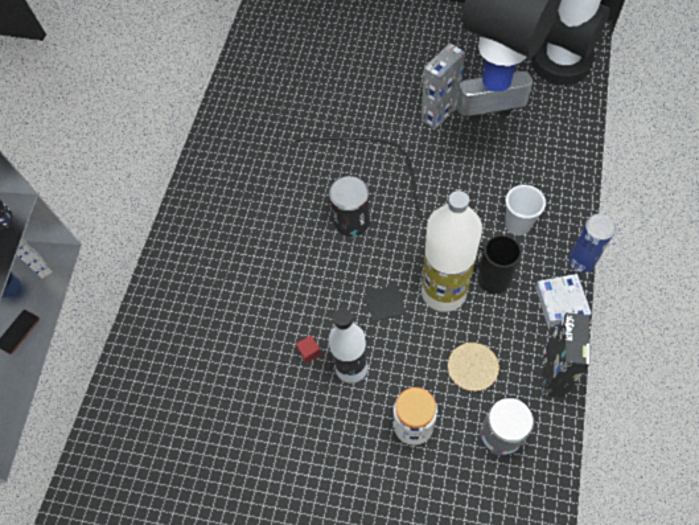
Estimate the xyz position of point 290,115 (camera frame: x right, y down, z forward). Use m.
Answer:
(-0.131, -0.325, 1.479)

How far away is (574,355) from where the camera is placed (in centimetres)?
98.4

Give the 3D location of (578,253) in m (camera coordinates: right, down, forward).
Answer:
(0.432, -0.017, 1.204)

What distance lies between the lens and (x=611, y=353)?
6.753 ft

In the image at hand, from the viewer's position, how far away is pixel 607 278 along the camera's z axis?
7.185 feet

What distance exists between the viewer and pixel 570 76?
1.446 m

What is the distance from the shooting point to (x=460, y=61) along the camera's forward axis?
1.337m

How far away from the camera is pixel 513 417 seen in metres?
1.008

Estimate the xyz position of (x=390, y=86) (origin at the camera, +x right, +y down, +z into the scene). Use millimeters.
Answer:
(95, -398, 1503)

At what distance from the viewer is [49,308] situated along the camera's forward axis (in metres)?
2.262

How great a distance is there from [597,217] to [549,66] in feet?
1.538

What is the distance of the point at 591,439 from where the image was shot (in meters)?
1.929

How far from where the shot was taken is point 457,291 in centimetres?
115.6

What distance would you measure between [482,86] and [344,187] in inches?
12.26

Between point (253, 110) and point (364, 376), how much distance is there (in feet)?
2.233
